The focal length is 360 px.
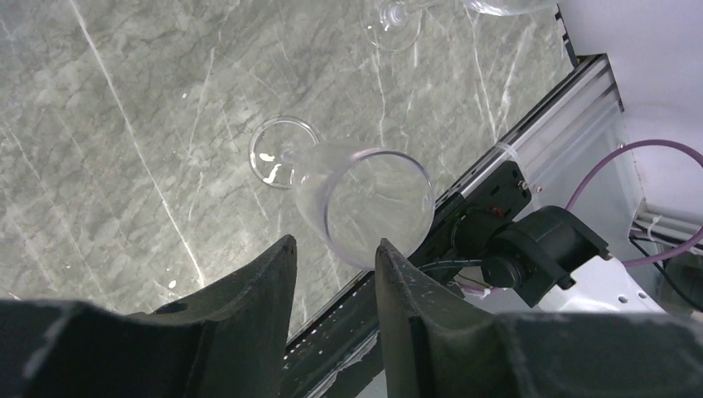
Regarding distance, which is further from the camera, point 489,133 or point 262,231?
point 489,133

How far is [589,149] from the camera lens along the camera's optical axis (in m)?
0.50

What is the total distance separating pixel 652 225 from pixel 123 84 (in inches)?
28.91

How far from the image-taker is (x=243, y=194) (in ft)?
1.11

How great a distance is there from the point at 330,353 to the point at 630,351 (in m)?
0.42

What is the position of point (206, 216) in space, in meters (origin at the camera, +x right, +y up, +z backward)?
(-0.134, -0.014, -0.330)

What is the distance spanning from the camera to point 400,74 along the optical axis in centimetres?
36.7

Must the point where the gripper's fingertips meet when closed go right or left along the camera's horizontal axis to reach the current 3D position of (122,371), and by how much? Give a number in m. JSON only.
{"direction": "left", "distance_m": 0.020}

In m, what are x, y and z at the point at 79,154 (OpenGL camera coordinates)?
(-0.216, 0.037, -0.282)

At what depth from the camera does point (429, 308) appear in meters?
0.08

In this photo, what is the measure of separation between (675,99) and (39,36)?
64.7 cm

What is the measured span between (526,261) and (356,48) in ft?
0.83

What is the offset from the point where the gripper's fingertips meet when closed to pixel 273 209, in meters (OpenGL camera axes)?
(-0.070, 0.009, -0.203)

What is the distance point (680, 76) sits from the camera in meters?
0.41

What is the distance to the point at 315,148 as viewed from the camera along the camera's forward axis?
0.35 meters

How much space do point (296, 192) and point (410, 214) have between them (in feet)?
0.68

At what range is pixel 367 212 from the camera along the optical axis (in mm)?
162

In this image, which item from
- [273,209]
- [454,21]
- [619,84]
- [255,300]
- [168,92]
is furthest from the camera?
[619,84]

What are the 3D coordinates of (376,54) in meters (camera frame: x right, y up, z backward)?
(0.026, 0.145, -0.353)

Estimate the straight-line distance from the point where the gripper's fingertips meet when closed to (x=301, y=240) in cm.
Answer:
22.7

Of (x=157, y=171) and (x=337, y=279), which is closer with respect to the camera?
(x=157, y=171)

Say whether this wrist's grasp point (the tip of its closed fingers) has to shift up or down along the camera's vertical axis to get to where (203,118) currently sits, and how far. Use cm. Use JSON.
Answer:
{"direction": "up", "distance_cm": 8.9}

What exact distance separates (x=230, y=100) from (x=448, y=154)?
0.24m

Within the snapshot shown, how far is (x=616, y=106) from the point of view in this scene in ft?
1.63

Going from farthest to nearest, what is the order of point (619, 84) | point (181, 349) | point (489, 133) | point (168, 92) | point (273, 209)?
1. point (619, 84)
2. point (489, 133)
3. point (273, 209)
4. point (168, 92)
5. point (181, 349)

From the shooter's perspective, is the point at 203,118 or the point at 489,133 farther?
the point at 489,133

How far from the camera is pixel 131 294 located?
322 mm
